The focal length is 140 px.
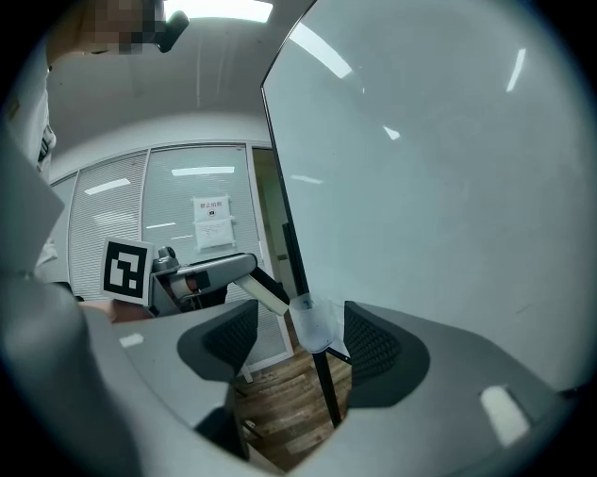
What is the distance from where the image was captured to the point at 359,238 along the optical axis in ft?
0.633

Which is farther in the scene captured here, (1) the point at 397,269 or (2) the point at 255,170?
(2) the point at 255,170

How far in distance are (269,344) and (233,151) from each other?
6.674 feet

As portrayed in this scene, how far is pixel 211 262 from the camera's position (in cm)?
15.0

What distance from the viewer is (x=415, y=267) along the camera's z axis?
0.133 meters

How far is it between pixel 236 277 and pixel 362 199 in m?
0.191

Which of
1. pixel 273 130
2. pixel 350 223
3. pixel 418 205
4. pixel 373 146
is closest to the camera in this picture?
pixel 418 205

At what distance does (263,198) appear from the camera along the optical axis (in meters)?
1.467

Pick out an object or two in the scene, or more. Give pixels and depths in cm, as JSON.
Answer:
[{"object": "small translucent box", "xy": [314, 321], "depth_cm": 23.1}]

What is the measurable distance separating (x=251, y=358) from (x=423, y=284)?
1.557 m

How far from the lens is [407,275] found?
0.464 ft

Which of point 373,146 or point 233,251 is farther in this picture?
point 233,251

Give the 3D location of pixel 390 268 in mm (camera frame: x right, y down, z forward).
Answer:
(116, 38, 159)

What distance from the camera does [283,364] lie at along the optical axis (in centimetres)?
113.4

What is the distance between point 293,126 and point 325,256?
0.960 feet

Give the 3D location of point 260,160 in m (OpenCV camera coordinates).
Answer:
(-0.445, -0.912, 1.518)

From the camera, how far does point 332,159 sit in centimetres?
20.7

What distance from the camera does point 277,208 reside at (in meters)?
1.516
